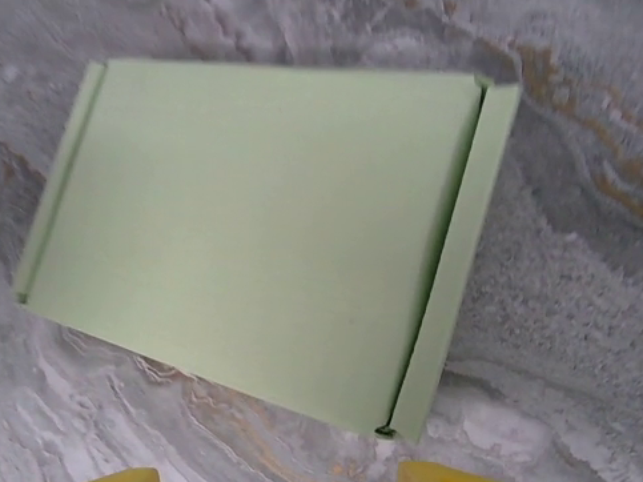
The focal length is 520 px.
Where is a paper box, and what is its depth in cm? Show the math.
Pixel: (260, 228)
Opposite edges: (212, 379), (300, 69)
Span in the image = √((300 - 212)² + (379 - 69)²) = 322 px
Actual span ≈ 10.2 cm
Depth = focal length × actual span / span in the image = 520 × 10.2 / 322 = 16.5 cm
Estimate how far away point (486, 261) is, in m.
0.17
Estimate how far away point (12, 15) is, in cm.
30.3
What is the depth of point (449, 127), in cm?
14.3
